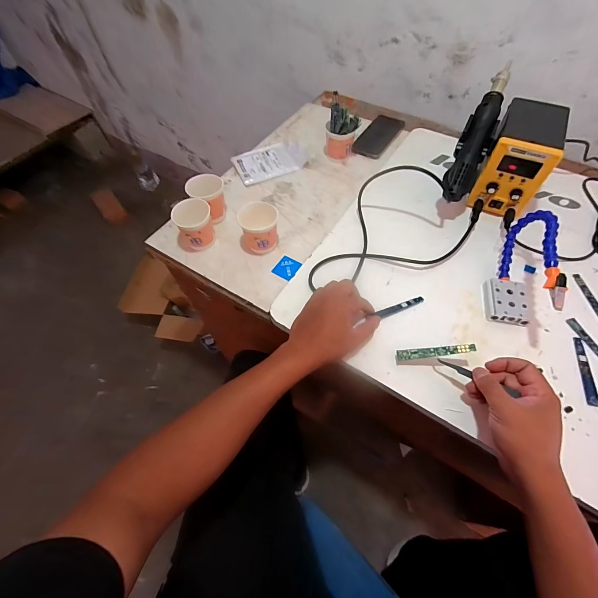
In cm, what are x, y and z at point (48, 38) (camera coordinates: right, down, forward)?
(-129.2, -134.5, 161.4)

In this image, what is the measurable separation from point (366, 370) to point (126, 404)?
43.00 inches

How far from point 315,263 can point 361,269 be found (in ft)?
0.26

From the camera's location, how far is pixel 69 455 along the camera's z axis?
1.20m

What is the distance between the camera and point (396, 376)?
1.454ft

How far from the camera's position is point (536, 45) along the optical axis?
62.2 centimetres

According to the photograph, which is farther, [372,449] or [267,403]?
[372,449]

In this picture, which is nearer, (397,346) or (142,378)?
(397,346)

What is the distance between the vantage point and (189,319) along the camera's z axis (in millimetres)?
1098

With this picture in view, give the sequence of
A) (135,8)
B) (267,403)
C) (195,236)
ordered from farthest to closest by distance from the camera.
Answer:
(135,8)
(195,236)
(267,403)

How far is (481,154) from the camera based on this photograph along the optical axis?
1.819ft

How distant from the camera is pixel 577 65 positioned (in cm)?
61.3

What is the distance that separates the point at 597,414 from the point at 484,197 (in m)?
0.38

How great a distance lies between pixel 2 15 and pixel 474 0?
227.4 cm

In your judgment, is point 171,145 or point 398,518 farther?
point 171,145

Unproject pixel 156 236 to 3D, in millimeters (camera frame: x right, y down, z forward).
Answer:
(-280, -122, 615)

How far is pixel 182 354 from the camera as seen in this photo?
1.20m

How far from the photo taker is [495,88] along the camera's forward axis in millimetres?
557

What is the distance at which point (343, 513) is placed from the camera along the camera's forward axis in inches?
38.05

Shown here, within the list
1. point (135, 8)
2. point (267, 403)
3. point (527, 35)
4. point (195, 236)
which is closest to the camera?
point (267, 403)

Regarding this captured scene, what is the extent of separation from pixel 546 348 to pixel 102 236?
1.74m

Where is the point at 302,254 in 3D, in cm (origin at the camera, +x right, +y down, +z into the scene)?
(0.7, -8.4, 58.4)

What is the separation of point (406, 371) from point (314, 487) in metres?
0.73
